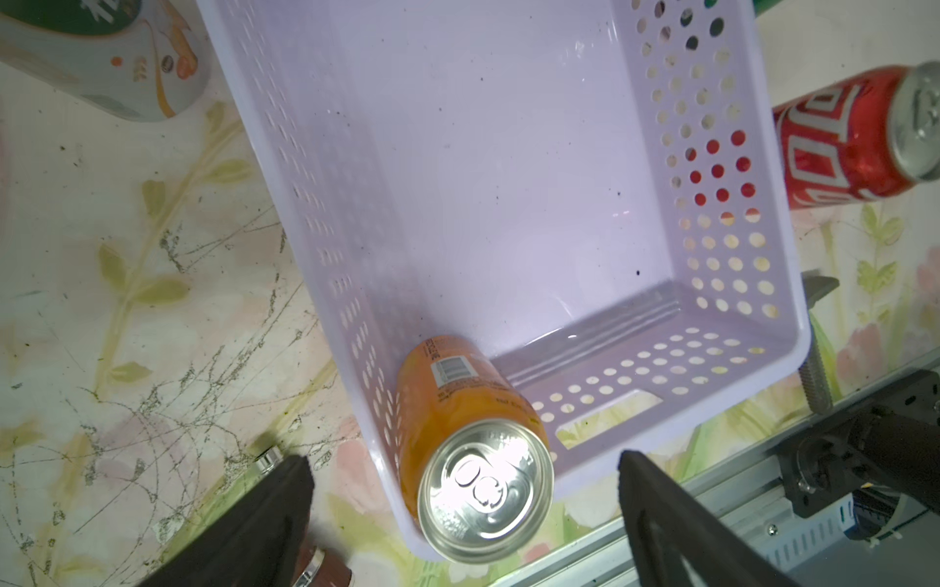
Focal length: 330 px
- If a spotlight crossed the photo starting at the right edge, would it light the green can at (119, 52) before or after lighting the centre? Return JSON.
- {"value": "after"}
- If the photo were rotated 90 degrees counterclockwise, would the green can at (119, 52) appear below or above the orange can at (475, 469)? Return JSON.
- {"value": "below"}
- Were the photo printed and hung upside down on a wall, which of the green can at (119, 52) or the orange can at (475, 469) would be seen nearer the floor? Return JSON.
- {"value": "the green can"}
